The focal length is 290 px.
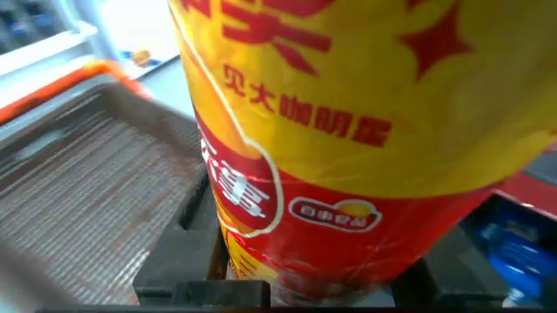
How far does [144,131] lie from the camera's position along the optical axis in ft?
1.913

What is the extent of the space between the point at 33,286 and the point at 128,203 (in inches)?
6.89

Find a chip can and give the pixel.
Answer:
(348,130)

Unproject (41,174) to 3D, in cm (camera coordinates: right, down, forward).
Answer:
(-43.5, 2.6, 52.1)

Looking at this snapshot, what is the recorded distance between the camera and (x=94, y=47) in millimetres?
1410

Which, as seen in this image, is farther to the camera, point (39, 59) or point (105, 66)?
point (39, 59)

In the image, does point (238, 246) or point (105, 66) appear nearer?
point (238, 246)

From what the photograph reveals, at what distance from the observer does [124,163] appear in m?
0.546

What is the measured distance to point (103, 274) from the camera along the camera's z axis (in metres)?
0.436

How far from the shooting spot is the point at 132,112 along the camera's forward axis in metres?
0.602

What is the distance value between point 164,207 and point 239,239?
1.575 feet

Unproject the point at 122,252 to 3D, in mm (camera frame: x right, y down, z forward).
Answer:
(-252, 148, 458)

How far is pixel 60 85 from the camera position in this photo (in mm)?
538

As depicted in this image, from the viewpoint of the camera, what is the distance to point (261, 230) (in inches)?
2.51

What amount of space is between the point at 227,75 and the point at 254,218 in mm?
32

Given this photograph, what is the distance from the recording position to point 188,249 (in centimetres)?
7.6

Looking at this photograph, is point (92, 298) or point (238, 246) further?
point (92, 298)

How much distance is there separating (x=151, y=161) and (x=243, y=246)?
21.06 inches
